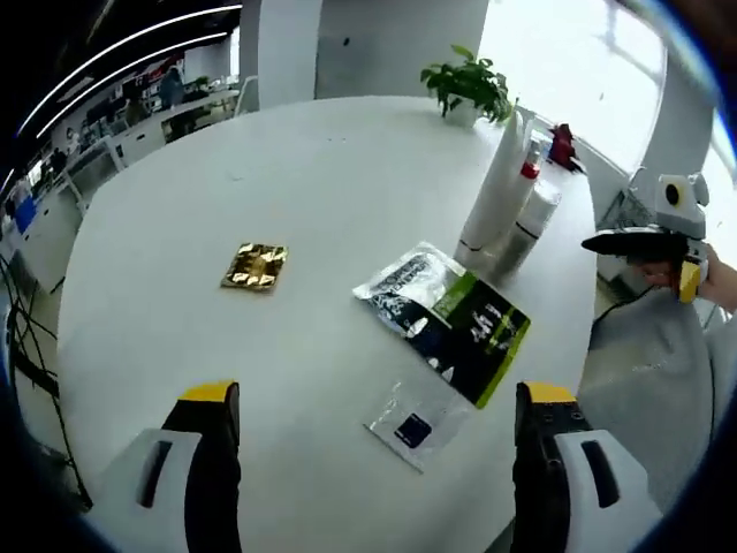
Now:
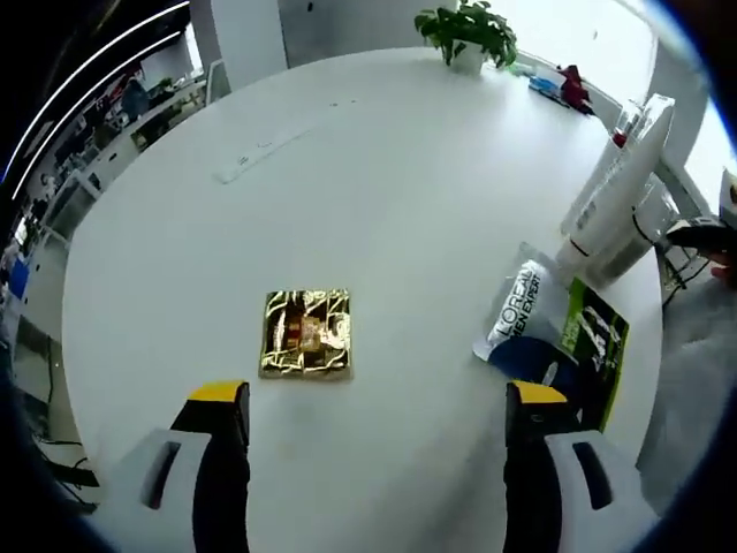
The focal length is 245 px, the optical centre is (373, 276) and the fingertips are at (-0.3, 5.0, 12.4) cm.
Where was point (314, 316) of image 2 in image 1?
[263, 259]
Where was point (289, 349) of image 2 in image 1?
[242, 273]
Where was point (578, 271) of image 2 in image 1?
[472, 267]
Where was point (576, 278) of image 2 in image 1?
[469, 272]
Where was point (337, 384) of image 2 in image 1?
[264, 294]
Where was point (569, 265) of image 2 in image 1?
[461, 260]
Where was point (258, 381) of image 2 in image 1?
[218, 288]
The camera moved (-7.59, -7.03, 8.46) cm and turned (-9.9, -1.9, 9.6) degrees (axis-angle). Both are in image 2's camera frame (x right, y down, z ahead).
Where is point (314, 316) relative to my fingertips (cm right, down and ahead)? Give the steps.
Match in image 1: (263, 259)
Lens distortion: small
Without the rotation = (263, 259) rotated by (9.9, 1.9, -9.6) degrees = (266, 235)
Disparity in y = 235 − 316 = -81 px
Pixels from centre = 235 − 276 = -41 px
Depth = (focal length × move down − pixels from centre × move ahead) / disparity = (245 × (-7.03) − (-41) × 8.46) / (-81) = (-1722.35 − (-346.86)) / (-81) = -1375.49 / (-81) = 17.0 cm
Right of the camera ≈ -4.2 cm
Down from the camera ≈ 2.9 cm
From the fingertips = (right, down, depth) − fingertips = (-4.2, 2.9, 17.0) − (-0.3, 5.0, 12.4) = (-3.9, -2.1, 4.6) cm
Would the fingertips close on that exact spot? no
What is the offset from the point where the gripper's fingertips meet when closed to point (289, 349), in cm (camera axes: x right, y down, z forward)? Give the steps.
Match in image 1: (242, 273)
Lens distortion: small
Without the rotation = (242, 273) rotated by (9.9, 1.9, -9.6) degrees = (249, 252)
Disparity in y = 252 − 349 = -97 px
Pixels from centre = 252 − 276 = -24 px
Depth = (focal length × move down − pixels from centre × move ahead) / disparity = (245 × (-7.03) − (-24) × 8.46) / (-97) = (-1722.35 − (-203.04)) / (-97) = -1519.31 / (-97) = 15.7 cm
Right of the camera ≈ -5.8 cm
Down from the camera ≈ 5.1 cm
From the fingertips = (right, down, depth) − fingertips = (-5.8, 5.1, 15.7) − (-0.3, 5.0, 12.4) = (-5.5, 0.1, 3.3) cm
Would the fingertips close on that exact spot? no
